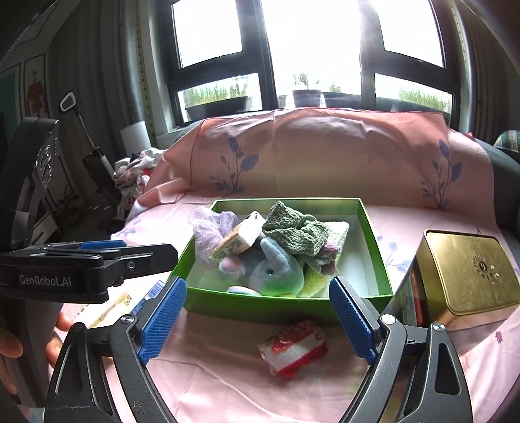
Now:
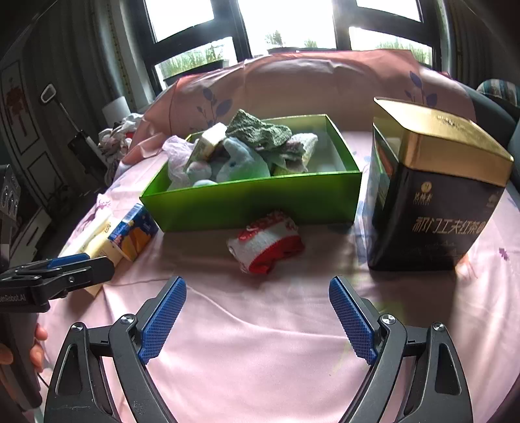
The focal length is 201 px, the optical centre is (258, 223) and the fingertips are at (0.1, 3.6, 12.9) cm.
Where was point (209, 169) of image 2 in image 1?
[243, 269]
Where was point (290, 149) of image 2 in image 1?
[326, 255]
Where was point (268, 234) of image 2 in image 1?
[299, 347]
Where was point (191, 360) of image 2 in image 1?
out of view
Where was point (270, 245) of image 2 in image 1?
[300, 358]
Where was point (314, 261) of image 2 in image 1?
[335, 365]
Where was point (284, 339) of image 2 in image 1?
out of view
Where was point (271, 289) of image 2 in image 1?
[295, 388]
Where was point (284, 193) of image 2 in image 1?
[319, 309]
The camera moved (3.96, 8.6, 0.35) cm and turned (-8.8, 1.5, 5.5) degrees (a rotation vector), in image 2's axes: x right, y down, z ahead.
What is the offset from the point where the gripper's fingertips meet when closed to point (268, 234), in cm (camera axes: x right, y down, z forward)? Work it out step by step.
Match in image 1: (299, 347)
Lens distortion: too large to triangulate
Estimated depth ~ 19.3 cm
Right of the camera = (x - centre x) * depth / focal length = (268 - 258) * 19.3 / 201 = 1.0 cm
Down from the camera = (y - centre y) * depth / focal length = (234 - 223) * 19.3 / 201 = 1.1 cm
From the fingertips = (right, down, depth) - fingertips = (1.0, 1.1, 19.3) - (0.1, 3.6, 12.9) = (0.9, -2.5, 6.4) cm
Would closing now pinch that exact spot? no
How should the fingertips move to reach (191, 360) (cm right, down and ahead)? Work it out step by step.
Match in image 1: out of view, so can't triangulate
Estimated depth ~ 14.4 cm
Right of the camera ~ -6.1 cm
Down from the camera ~ 12.4 cm
From the fingertips = (right, down, depth) - fingertips = (-6.1, 12.4, 14.4) - (0.1, 3.6, 12.9) = (-6.2, 8.8, 1.5) cm
Would closing now pinch that exact spot? no
